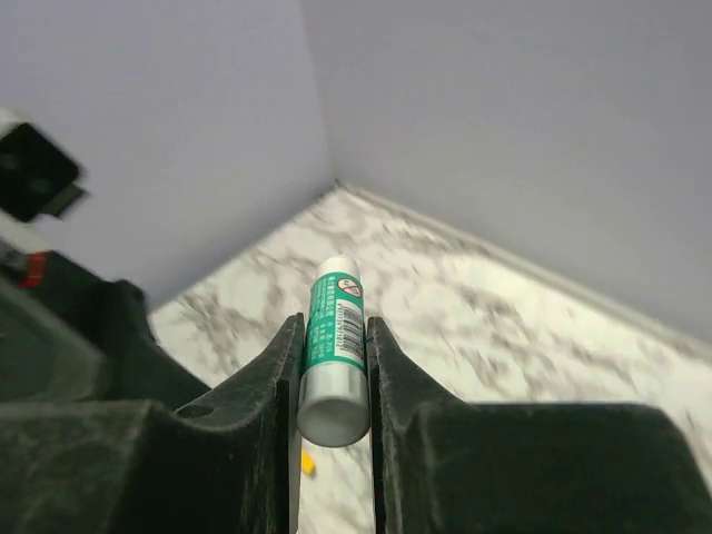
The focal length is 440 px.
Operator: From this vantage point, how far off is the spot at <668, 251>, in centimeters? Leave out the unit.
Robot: 51.1
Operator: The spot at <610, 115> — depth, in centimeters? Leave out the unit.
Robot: 47.2
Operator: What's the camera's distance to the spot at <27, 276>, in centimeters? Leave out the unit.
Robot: 17.7
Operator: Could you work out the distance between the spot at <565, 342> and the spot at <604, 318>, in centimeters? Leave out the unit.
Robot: 7.0
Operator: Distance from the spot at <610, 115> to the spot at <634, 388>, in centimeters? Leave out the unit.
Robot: 31.5
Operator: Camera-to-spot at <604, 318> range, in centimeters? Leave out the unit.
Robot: 58.2
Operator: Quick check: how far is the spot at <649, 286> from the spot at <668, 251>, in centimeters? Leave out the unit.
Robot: 5.9
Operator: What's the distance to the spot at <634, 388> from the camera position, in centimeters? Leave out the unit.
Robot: 50.6
